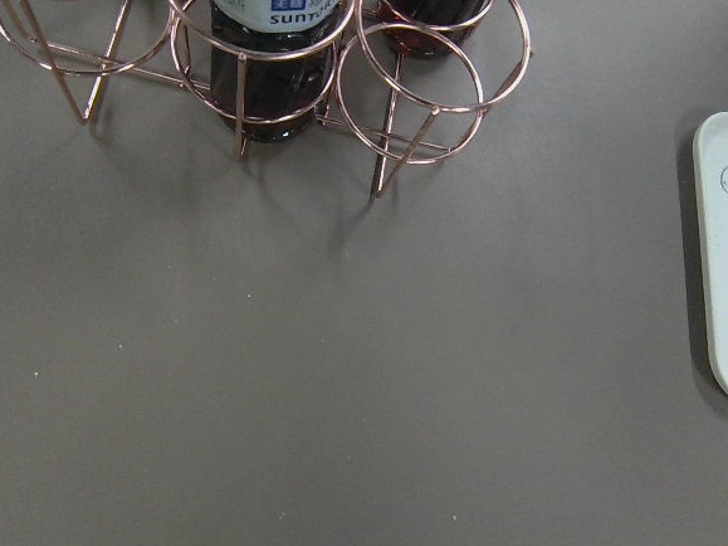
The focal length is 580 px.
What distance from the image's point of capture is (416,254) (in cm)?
37.2

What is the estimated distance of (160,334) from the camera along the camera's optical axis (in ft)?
1.077

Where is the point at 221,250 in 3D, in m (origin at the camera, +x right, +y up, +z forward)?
(-0.083, 0.013, 0.346)

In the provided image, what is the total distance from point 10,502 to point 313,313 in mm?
182

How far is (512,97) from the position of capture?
16.30 inches

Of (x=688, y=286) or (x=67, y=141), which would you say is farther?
(x=688, y=286)

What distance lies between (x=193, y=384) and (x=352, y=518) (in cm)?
11.7

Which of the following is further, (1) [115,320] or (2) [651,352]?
(2) [651,352]

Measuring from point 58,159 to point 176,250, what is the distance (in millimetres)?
84

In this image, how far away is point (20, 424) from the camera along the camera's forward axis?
0.304 metres

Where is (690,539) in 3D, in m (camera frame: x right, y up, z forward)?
(0.212, -0.173, 0.371)

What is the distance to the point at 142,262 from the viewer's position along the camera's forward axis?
1.097 feet

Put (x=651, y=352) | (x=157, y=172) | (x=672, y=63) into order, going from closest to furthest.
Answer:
1. (x=157, y=172)
2. (x=651, y=352)
3. (x=672, y=63)

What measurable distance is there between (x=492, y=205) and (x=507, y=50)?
120mm

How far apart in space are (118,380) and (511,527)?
9.53 inches

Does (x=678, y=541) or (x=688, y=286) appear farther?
(x=688, y=286)

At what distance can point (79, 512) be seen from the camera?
0.301 meters

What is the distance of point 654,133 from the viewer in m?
0.436

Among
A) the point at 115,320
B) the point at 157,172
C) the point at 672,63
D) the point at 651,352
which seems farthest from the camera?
the point at 672,63

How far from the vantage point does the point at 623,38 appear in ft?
1.473

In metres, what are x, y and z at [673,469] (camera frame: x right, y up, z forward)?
(0.204, -0.130, 0.379)

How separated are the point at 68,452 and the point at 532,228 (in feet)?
1.011

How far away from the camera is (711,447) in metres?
0.389
